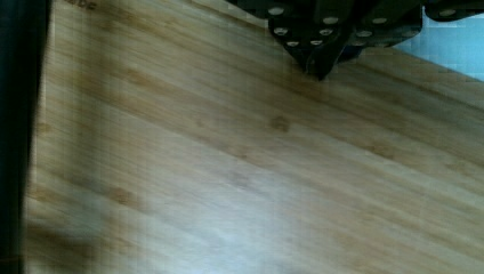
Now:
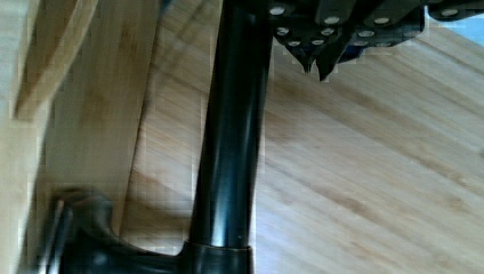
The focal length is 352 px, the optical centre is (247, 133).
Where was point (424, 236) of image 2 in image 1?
[201, 224]
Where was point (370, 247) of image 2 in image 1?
[136, 241]
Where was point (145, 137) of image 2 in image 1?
out of view
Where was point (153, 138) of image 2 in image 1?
out of view
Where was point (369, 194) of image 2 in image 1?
[137, 181]
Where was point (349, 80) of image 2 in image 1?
[119, 55]
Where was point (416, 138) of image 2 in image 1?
[194, 114]
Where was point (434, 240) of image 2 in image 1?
[213, 227]
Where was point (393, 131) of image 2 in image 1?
[168, 108]
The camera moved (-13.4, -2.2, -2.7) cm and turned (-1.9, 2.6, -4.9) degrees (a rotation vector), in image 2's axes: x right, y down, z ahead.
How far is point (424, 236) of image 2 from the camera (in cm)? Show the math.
Same point in image 1: (201, 224)
Lens distortion: small
With the camera's turn undone = (201, 224) rotated by (1.9, -2.6, 4.9) degrees = (178, 207)
Parallax in x = 178 - 424 = -246 px
Pixels from centre = 178 - 247 = -69 px
Depth = (focal length * move right - pixels from centre * move ahead) / parallax = (352 * (-13.4) - (-69) * (-2.7)) / (-246) = (-4716.8 - 186.3) / (-246) = -4903.1 / (-246) = 19.9 cm
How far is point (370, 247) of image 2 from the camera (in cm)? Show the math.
Same point in image 1: (136, 241)
Lens distortion: small
With the camera's turn undone = (136, 241) rotated by (1.9, -2.6, 4.9) degrees = (111, 219)
Parallax in x = 111 - 370 = -259 px
Pixels from centre = 111 - 247 = -136 px
Depth = (focal length * move right - pixels from centre * move ahead) / parallax = (352 * (-13.4) - (-136) * (-2.7)) / (-259) = (-4716.8 - 367.2) / (-259) = -5084 / (-259) = 19.6 cm
